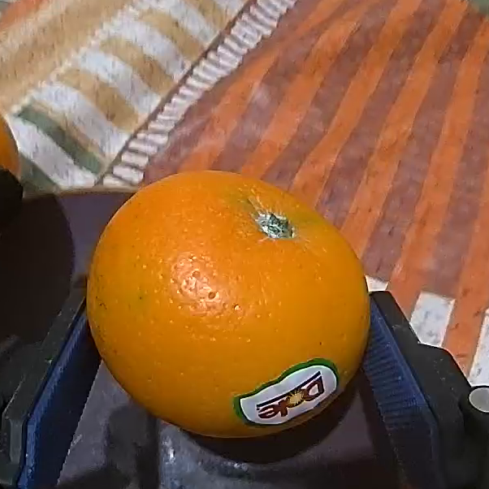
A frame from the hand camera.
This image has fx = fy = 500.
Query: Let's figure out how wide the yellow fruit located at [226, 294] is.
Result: Close to 5.8 centimetres.
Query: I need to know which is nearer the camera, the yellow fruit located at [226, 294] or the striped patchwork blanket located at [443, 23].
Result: The yellow fruit, it seems.
